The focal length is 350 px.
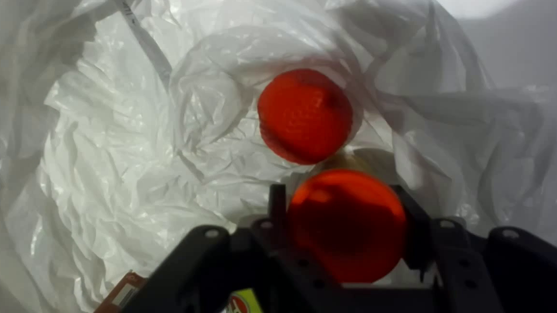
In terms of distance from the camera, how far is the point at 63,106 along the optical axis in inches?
7.57

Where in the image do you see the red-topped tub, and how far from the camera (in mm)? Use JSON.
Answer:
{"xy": [347, 238], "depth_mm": 152}

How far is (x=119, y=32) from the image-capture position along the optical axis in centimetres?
17.6

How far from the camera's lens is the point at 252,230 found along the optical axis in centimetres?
12.2

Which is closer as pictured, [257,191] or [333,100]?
[333,100]

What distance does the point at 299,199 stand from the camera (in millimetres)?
153

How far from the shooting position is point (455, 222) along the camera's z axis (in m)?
0.129

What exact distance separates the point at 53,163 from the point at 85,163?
0.063ft

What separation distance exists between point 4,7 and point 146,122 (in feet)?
0.253

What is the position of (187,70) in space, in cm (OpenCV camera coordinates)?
(-4.7, -4.5, 18.2)

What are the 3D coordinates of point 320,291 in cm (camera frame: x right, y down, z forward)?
(1.0, 3.3, 8.6)

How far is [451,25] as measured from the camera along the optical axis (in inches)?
6.54

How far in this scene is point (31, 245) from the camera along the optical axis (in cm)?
20.3

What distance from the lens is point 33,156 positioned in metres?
0.201

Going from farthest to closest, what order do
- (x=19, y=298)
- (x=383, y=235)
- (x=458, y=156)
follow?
1. (x=19, y=298)
2. (x=458, y=156)
3. (x=383, y=235)

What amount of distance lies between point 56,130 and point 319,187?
6.08 inches

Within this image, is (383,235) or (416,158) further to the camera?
(416,158)

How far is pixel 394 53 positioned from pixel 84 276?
0.225m
